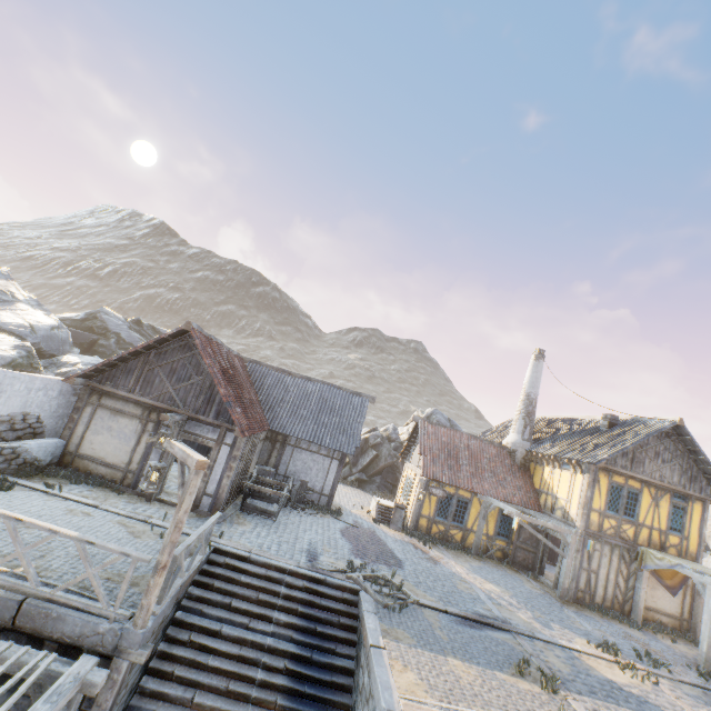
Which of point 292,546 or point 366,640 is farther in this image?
point 292,546

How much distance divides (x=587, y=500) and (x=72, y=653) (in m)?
18.1

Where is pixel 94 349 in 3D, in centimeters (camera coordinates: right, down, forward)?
(-2001, -47, 2731)

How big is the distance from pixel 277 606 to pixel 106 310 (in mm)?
29125

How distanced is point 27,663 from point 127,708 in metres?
2.95

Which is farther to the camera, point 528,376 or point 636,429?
point 528,376

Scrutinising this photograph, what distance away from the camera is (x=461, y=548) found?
17938 millimetres

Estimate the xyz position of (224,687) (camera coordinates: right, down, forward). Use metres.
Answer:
(-2.80, 7.12, 7.63)

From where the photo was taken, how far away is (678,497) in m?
16.3

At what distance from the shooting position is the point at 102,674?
5445 millimetres

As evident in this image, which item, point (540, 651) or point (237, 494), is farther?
point (237, 494)

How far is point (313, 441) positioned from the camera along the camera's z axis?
17.1m

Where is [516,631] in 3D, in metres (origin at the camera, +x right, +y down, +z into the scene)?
(4.80, 8.25, 10.62)

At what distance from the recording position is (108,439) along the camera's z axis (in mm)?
12180

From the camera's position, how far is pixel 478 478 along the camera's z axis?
19000 millimetres

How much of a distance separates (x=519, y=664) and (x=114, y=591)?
9.44 metres

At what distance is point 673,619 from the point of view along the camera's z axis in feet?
50.7

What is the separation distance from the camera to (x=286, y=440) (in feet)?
58.3

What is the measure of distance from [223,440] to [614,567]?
1745cm

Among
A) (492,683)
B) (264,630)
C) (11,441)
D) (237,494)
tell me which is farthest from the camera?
(237,494)

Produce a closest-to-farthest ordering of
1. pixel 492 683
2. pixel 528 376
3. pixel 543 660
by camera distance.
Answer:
pixel 492 683, pixel 543 660, pixel 528 376

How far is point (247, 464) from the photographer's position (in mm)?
14695

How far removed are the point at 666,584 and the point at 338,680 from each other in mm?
15798
